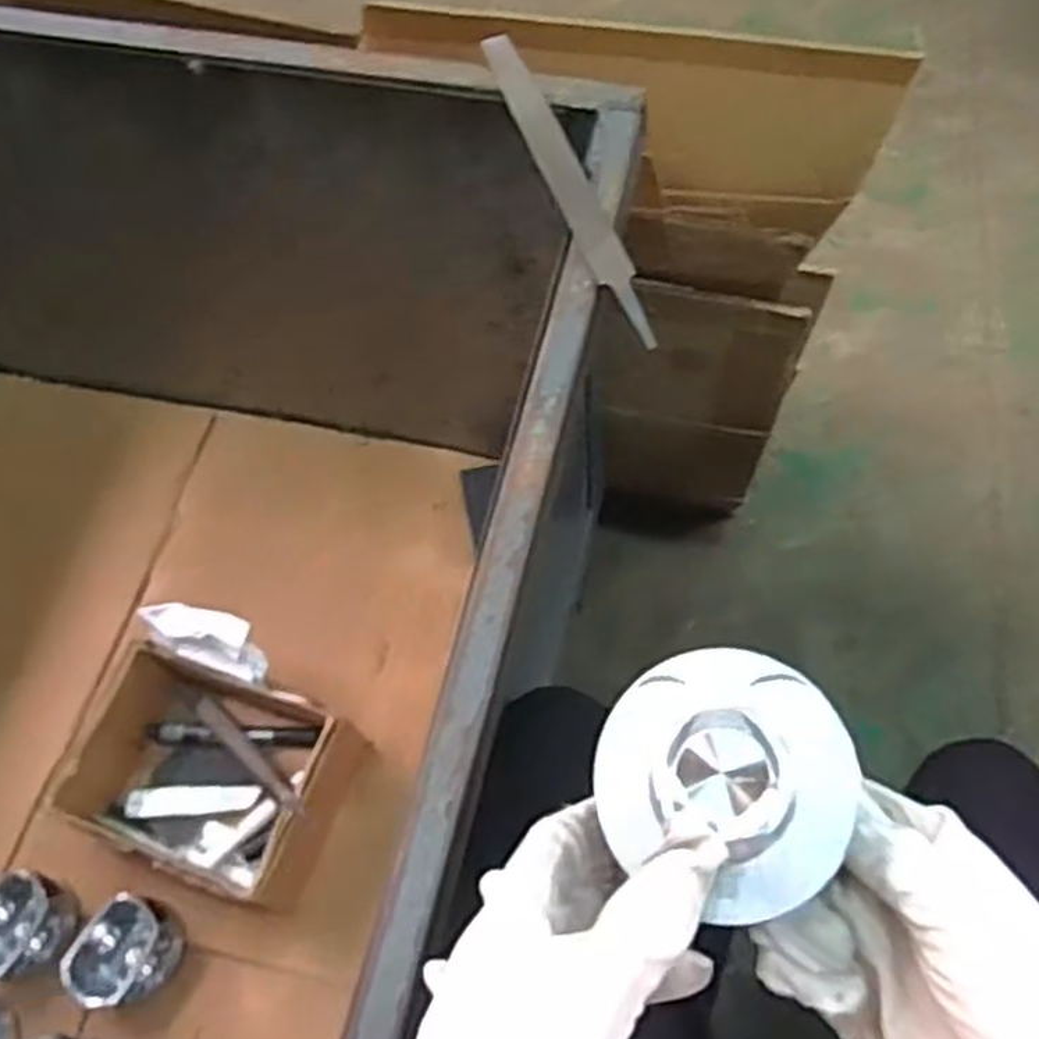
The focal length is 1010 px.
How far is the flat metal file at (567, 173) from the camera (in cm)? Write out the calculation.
Edge pixels: (494, 35), (653, 349)
Physical size ≈ 19.6 cm
Apparent size = √((653 - 494)² + (349 - 35)²) = 352 px
Distance = focal length · physical size / apparent size = 1010 · 19.6 / 352 = 56.2 cm
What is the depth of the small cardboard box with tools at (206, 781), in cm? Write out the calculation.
Edge pixels: (88, 719), (326, 829)
Physical size ≈ 22.1 cm
Apparent size = √((326 - 88)² + (829 - 719)²) = 262 px
Distance = focal length · physical size / apparent size = 1010 · 22.1 / 262 = 85.2 cm
